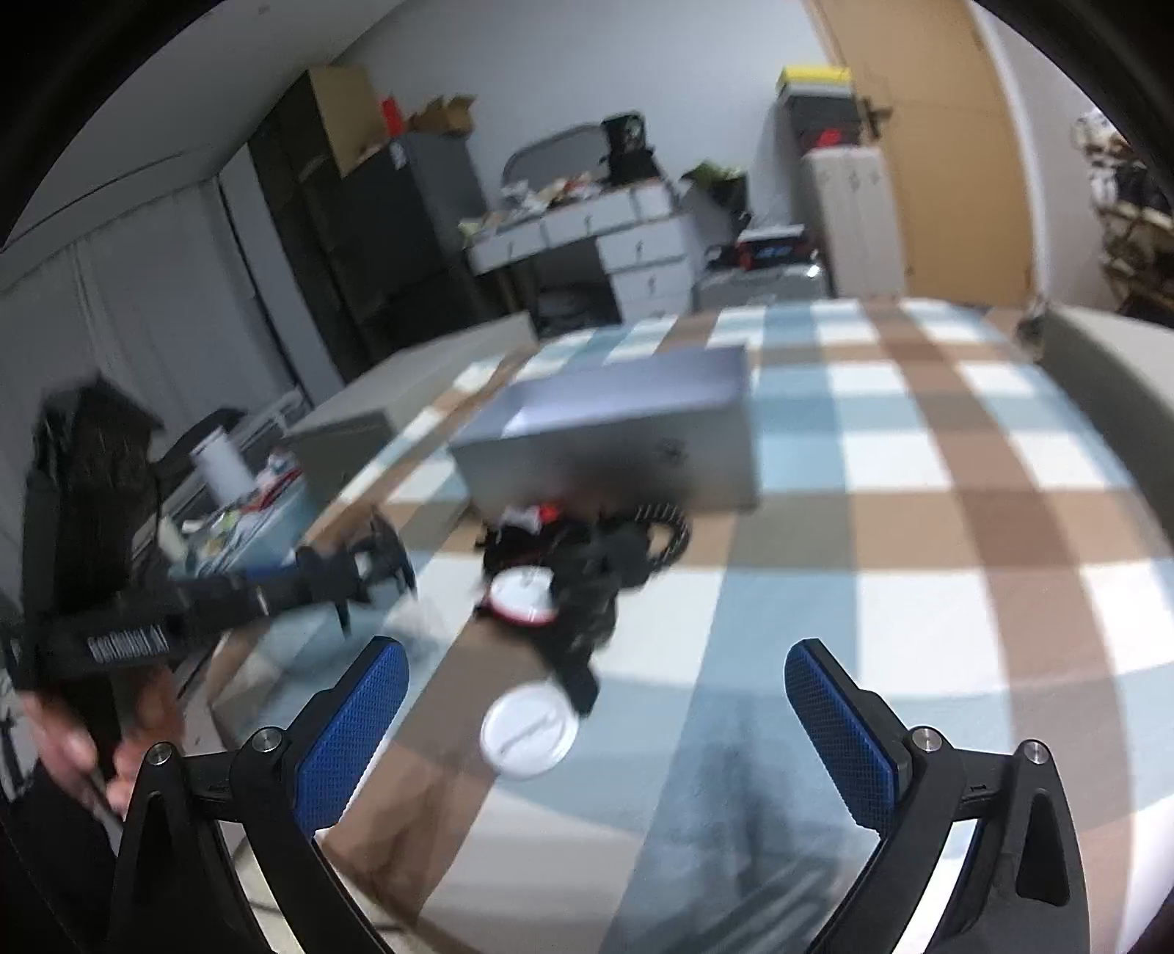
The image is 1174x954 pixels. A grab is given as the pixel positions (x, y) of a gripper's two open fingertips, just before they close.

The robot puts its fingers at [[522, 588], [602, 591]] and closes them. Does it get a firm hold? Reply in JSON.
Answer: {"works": false, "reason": "too_narrow"}

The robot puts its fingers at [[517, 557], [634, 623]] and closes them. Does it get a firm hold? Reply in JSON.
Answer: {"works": true}

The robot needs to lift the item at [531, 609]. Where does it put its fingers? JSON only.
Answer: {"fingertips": [[506, 652], [619, 561]]}

